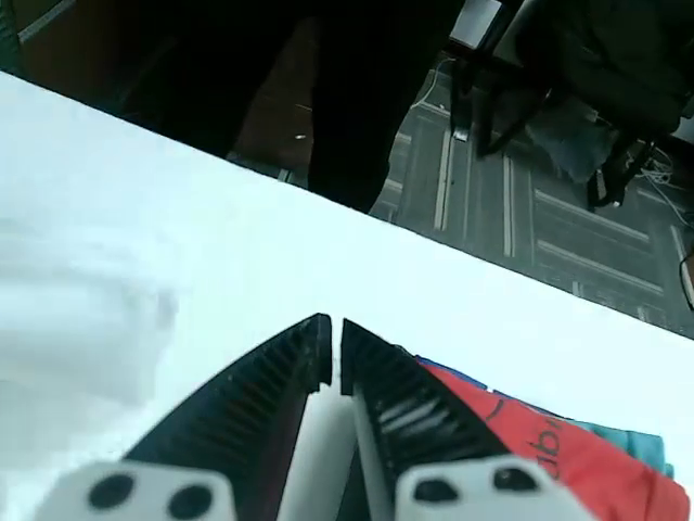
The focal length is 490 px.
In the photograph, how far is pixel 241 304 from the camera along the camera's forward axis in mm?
330

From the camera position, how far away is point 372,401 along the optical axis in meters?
0.103

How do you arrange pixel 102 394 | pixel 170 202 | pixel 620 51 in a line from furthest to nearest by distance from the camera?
pixel 620 51, pixel 170 202, pixel 102 394

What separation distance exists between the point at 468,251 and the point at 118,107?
108.6 cm

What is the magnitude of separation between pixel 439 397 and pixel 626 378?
1.200 feet

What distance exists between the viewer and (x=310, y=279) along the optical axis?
0.358 meters

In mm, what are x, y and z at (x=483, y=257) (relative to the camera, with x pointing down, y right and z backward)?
(-9, 368, -1442)

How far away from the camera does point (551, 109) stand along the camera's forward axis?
2.004m

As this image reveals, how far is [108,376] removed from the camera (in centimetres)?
28.1

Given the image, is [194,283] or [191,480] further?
[194,283]

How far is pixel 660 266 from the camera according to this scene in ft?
5.527

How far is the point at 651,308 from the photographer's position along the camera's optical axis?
5.077 ft

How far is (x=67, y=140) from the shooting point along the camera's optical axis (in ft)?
1.169

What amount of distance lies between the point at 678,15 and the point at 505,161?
644mm

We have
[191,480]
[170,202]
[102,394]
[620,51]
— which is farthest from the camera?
[620,51]

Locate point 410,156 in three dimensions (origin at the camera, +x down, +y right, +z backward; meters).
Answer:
(-0.341, 0.170, -1.600)

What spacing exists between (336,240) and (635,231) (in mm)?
1698

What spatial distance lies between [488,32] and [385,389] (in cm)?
200.1

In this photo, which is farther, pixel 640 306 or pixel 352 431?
pixel 640 306

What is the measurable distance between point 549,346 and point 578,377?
0.031 meters

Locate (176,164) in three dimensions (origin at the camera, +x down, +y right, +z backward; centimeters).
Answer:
(-7.4, -14.0, -37.6)

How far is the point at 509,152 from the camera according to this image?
1787 mm

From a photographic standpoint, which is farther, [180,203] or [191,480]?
[180,203]
